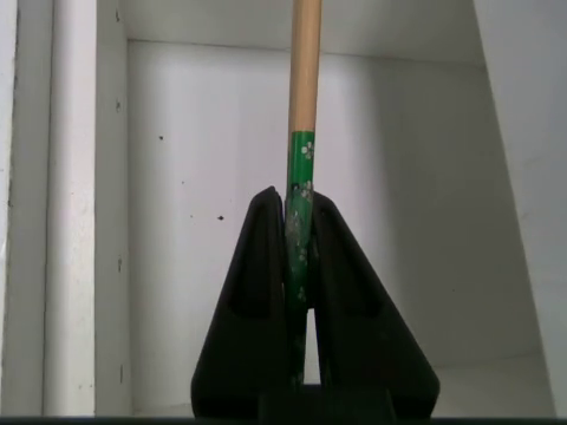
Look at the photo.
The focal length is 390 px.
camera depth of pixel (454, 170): 35.6 centimeters
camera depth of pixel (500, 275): 34.8 centimeters
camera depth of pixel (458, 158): 35.9 centimeters
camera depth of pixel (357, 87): 34.7 centimeters
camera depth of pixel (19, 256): 11.5 centimeters
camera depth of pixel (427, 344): 32.2 centimeters
